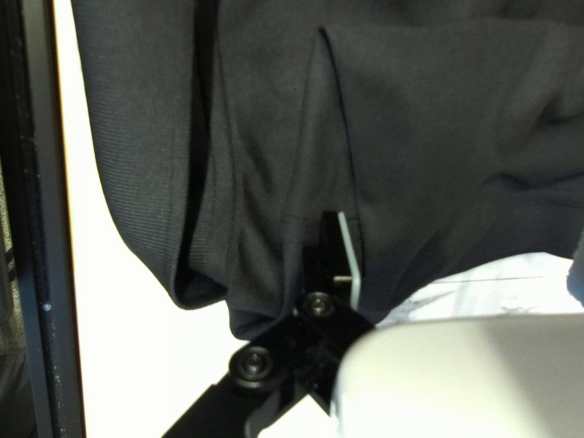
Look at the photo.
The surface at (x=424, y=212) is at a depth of 18.5 cm.
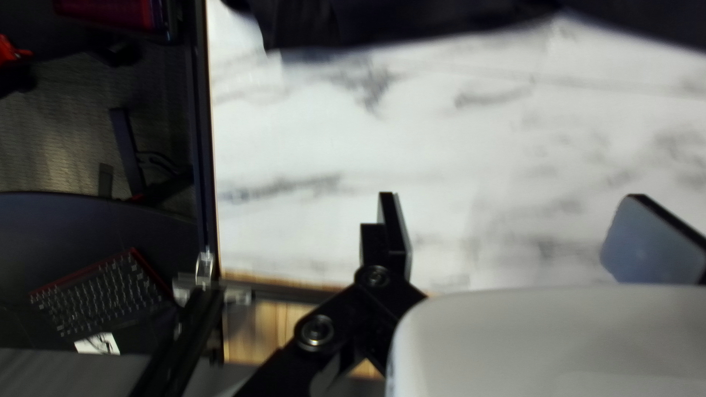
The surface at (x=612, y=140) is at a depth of 39.9 cm.
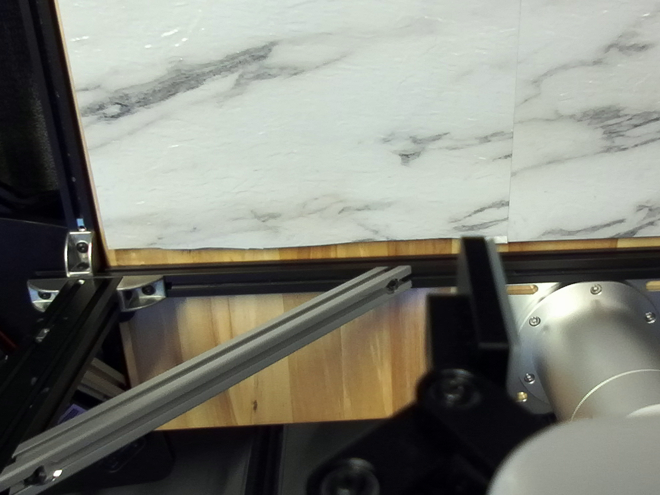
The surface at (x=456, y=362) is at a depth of 11.4 cm.
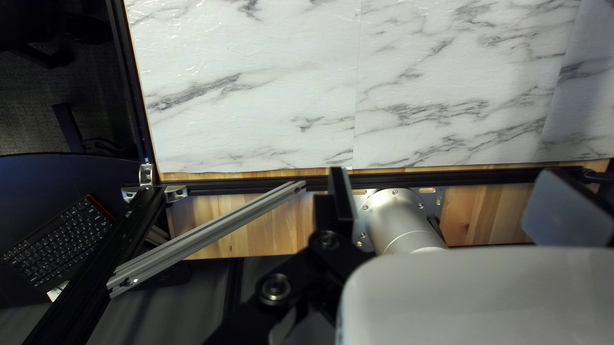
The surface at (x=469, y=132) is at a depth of 54.0 cm.
